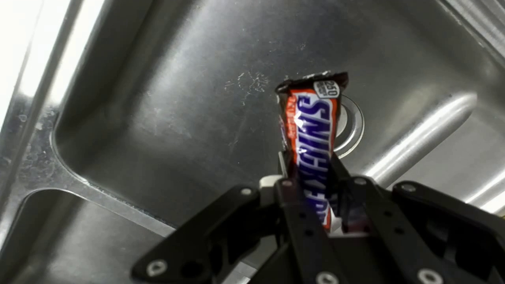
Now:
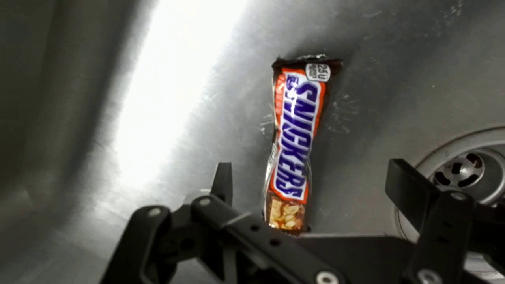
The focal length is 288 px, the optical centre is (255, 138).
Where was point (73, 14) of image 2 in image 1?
[143, 30]
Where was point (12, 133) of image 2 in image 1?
[109, 82]
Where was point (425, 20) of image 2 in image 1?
[293, 46]
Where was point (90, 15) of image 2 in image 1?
[149, 30]
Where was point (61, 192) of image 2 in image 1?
[117, 116]
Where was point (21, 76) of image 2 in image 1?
[120, 57]
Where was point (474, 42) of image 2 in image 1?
[311, 57]
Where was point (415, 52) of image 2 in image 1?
[290, 59]
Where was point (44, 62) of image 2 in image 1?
[127, 50]
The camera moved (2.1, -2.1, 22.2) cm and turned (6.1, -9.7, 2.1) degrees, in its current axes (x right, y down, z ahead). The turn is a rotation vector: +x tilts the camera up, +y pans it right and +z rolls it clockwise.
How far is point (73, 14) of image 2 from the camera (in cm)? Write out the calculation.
Same point in image 1: (143, 30)
Lens distortion: small
With the camera's turn undone = (143, 30) rotated by (-6.1, 9.7, -2.1) degrees = (196, 71)
Disparity in x = 196 − 73 = 123 px
Pixels from centre = 196 − 255 = -59 px
Depth = (focal length × move right − pixels from centre × move ahead) ÷ disparity = (288 × 2.1 − (-59) × 22.2) ÷ 123 = (604.8 − (-1309.8)) ÷ 123 = 1914.6 ÷ 123 = 15.6 cm
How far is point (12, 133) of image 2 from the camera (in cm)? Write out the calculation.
Same point in image 1: (109, 82)
Lens distortion: small
With the camera's turn undone = (109, 82) rotated by (-6.1, 9.7, -2.1) degrees = (166, 120)
Disparity in x = 166 − 12 = 154 px
Pixels from centre = 166 − 255 = -89 px
Depth = (focal length × move right − pixels from centre × move ahead) ÷ disparity = (288 × 2.1 − (-89) × 22.2) ÷ 154 = (604.8 − (-1975.8)) ÷ 154 = 2580.6 ÷ 154 = 16.8 cm
